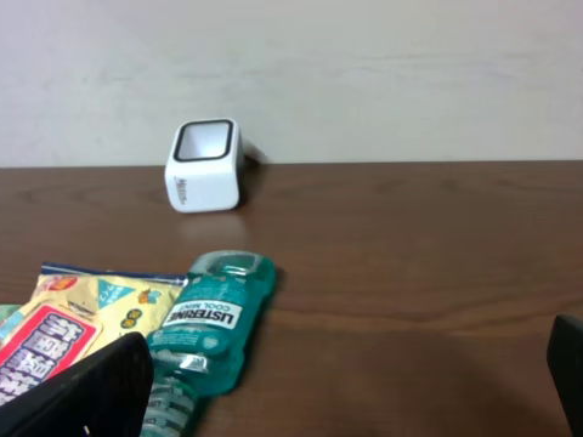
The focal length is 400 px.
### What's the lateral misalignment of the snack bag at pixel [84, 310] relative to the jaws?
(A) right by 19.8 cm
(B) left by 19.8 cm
(B)

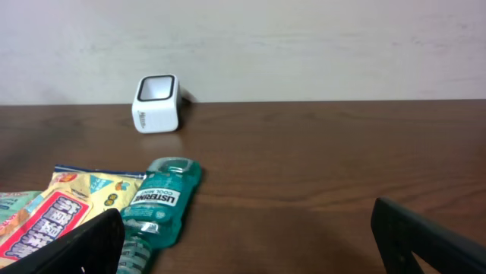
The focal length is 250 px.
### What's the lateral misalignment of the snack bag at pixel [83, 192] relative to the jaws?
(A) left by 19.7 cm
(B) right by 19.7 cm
(A)

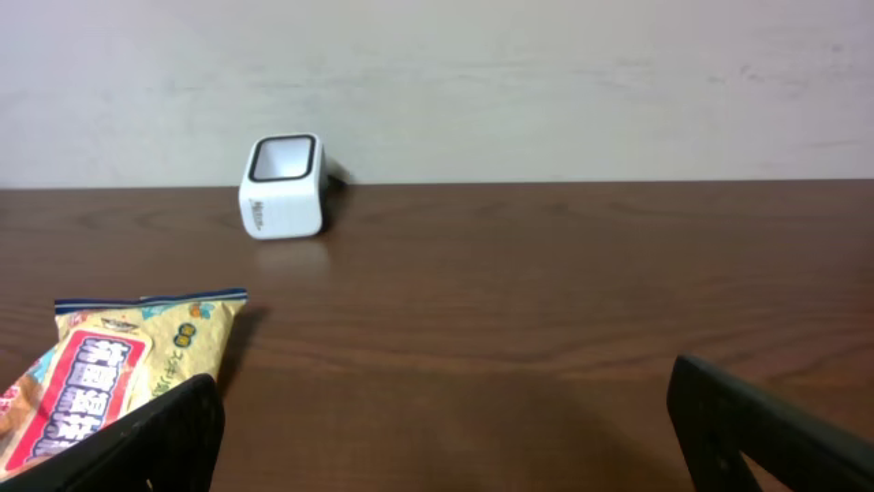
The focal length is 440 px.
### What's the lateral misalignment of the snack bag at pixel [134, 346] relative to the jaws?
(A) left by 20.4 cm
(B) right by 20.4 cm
(A)

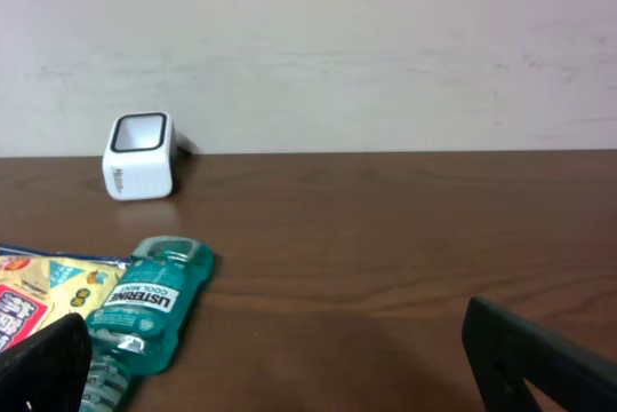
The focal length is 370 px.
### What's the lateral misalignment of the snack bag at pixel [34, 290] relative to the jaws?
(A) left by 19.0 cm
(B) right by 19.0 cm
(A)

